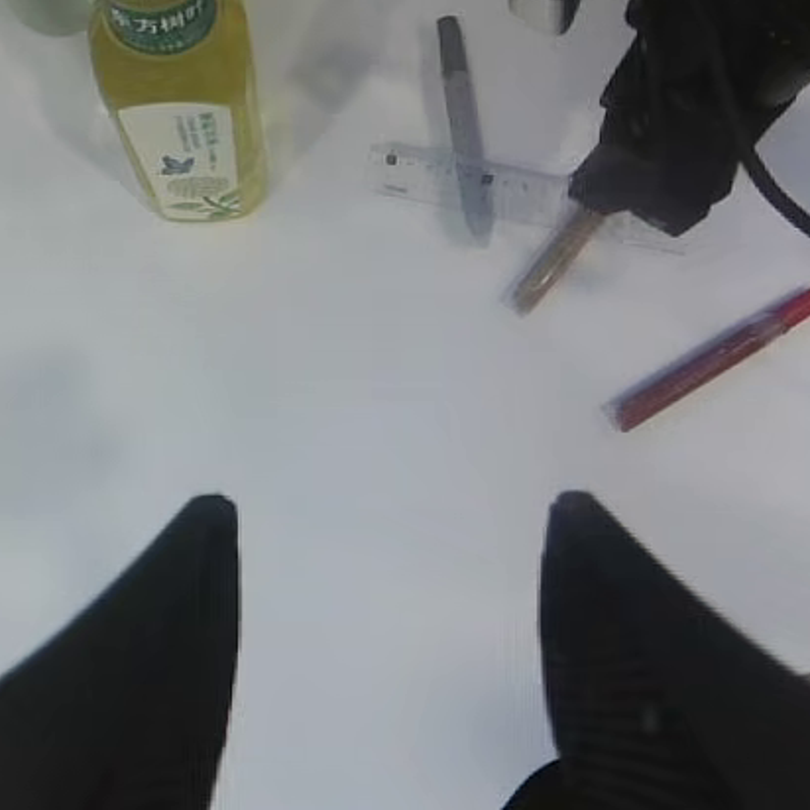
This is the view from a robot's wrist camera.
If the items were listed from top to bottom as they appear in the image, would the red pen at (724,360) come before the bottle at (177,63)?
No
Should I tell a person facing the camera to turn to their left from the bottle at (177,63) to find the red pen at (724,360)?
Yes
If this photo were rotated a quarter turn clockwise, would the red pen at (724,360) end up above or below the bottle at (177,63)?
Below
